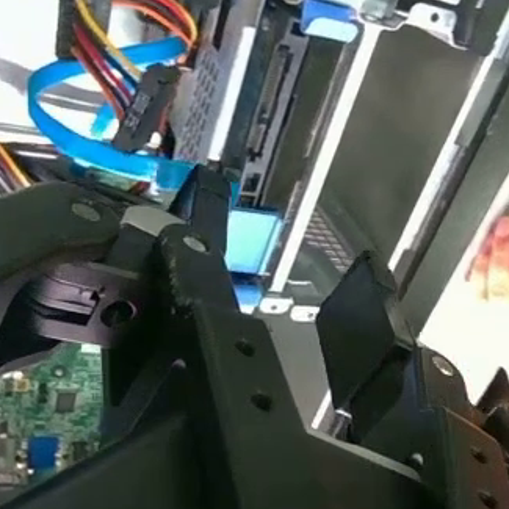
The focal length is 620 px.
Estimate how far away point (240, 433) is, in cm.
7.2
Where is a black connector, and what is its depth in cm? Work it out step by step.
Position in the image: (158, 85)
Opposite edges: (126, 151), (168, 67)
Apparent size = sqrt((168 - 126)^2 + (151 - 67)^2) = 94 px
Real size ≈ 2.5 cm
Depth = focal length * real size / apparent size = 620 * 2.5 / 94 = 16.5 cm
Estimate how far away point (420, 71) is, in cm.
26.3
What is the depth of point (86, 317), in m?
0.106
